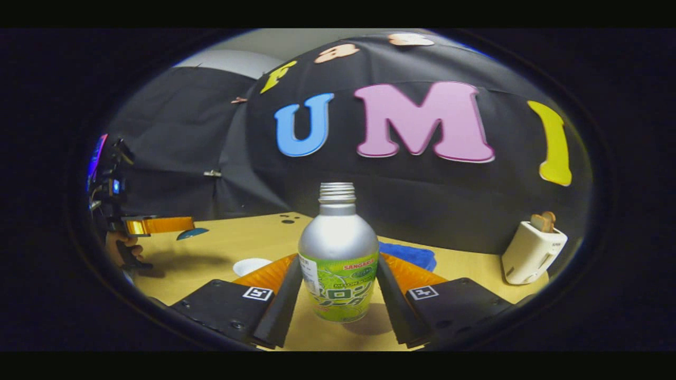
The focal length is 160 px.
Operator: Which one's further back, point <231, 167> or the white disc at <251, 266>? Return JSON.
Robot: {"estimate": "point <231, 167>"}
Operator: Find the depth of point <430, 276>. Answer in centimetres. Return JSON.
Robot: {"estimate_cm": 8.9}
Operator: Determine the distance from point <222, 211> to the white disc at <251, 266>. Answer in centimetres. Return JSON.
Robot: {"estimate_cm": 51.3}
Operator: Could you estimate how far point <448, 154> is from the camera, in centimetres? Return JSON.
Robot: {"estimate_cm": 33.9}
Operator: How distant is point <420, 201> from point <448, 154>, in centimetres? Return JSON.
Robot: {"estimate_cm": 18.2}
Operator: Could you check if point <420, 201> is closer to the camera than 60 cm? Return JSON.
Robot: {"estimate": true}
